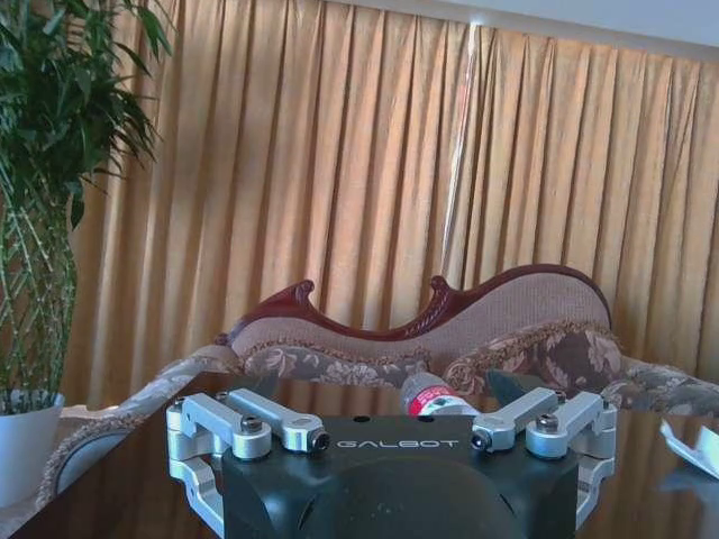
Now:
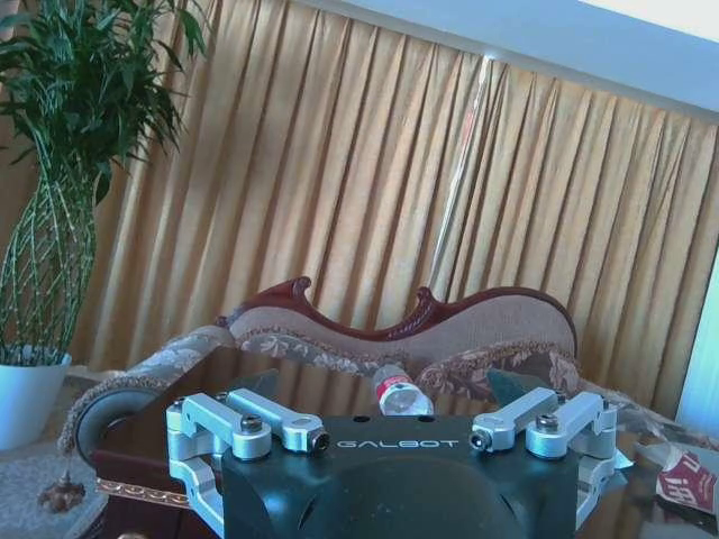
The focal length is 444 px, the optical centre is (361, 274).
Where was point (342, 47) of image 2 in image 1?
[318, 32]
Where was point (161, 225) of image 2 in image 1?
[148, 244]
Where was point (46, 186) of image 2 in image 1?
[12, 215]
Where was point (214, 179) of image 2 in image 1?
[198, 188]
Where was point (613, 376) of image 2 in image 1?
[650, 350]
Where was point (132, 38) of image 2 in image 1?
[88, 43]
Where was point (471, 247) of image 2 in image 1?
[481, 229]
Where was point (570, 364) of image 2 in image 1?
[609, 341]
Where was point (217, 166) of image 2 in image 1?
[200, 175]
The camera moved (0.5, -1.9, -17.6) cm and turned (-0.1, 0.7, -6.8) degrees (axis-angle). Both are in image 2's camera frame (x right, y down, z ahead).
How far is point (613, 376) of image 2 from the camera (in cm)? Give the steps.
In image 1: (650, 350)
Lens distortion: small
Without the rotation = (650, 350) rotated by (0.1, -0.7, 6.8) degrees = (631, 382)
Disparity in x = 631 - 613 = 18 px
Pixels from centre = 631 - 361 = 270 px
Depth = (focal length * move right - pixels from centre * move ahead) / disparity = (444 * 0.5 - 270 * (-17.6)) / 18 = (222 - (-4752)) / 18 = 4974 / 18 = 276.3 cm
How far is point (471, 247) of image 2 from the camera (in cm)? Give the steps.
In image 1: (481, 229)
Lens distortion: small
Without the rotation = (481, 229) rotated by (0.1, -0.7, 6.8) degrees = (480, 243)
Disparity in x = 480 - 471 = 9 px, too small to triangulate
Estimated depth ~ 267.8 cm
